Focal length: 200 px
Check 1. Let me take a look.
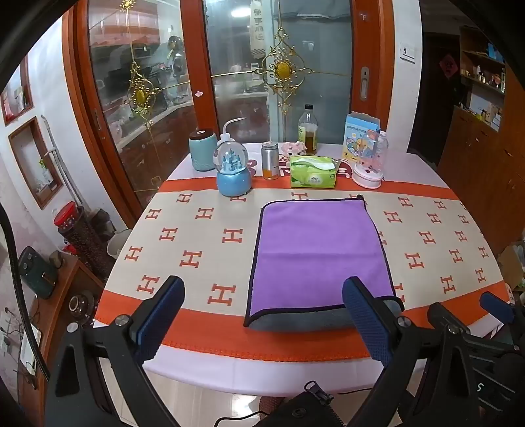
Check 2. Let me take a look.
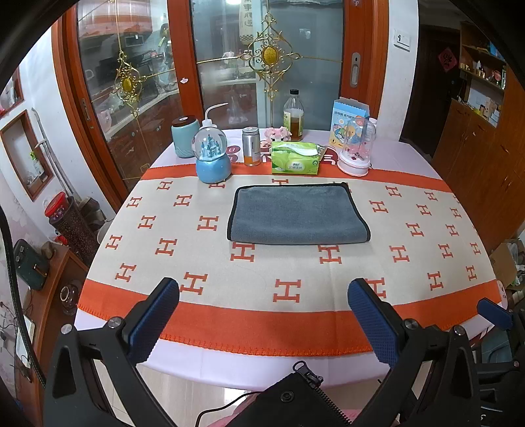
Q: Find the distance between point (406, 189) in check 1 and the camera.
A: 57.1 cm.
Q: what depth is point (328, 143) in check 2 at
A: 71.5 cm.
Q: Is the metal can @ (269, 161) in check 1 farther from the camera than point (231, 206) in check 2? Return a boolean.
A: True
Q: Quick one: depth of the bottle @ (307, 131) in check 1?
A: 68.1 cm.
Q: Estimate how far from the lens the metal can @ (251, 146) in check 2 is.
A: 56.7 cm.
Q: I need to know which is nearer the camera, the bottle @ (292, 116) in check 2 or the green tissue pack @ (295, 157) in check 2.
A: The green tissue pack.
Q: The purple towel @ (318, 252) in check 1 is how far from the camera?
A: 41.6 cm.
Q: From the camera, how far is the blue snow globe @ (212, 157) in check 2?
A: 51.1 cm.
